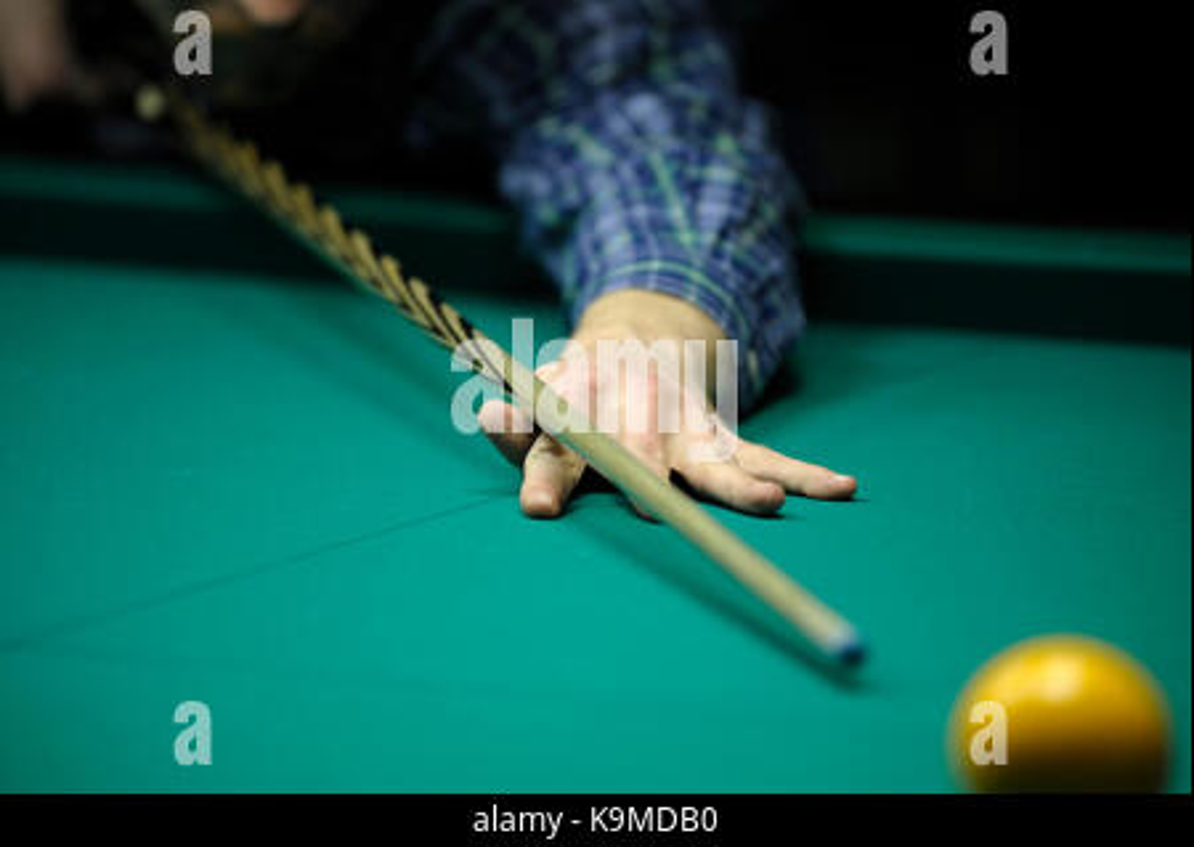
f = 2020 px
between the yellow billiard ball and the cue shaft which is further from camera
Return JSON.

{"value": "cue shaft"}

What is the maximum extent of the yellow billiard ball, in centimetres? Return JSON.

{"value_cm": 7.2}

